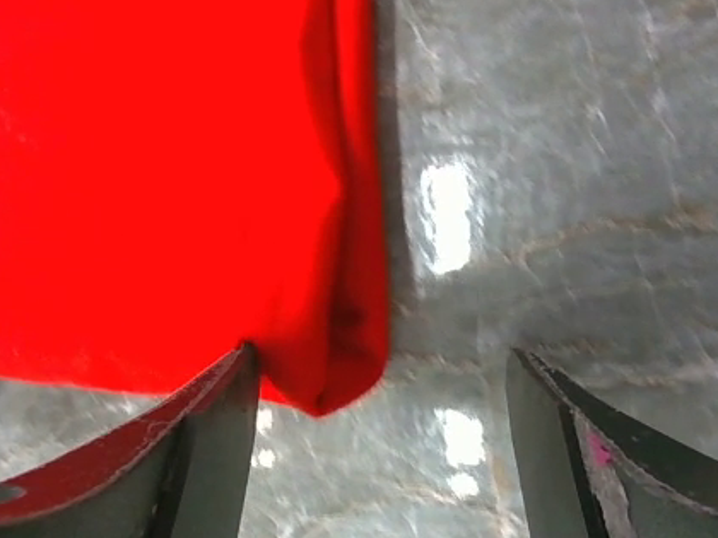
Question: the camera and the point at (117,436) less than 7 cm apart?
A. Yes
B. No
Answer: B

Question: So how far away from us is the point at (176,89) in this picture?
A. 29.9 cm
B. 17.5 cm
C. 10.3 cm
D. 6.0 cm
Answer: B

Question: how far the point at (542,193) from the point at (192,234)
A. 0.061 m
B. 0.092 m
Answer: B

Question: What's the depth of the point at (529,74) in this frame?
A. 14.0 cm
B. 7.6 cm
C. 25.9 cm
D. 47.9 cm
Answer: A

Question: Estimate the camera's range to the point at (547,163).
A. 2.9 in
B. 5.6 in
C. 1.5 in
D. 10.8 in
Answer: B

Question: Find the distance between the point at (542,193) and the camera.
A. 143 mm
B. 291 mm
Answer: A

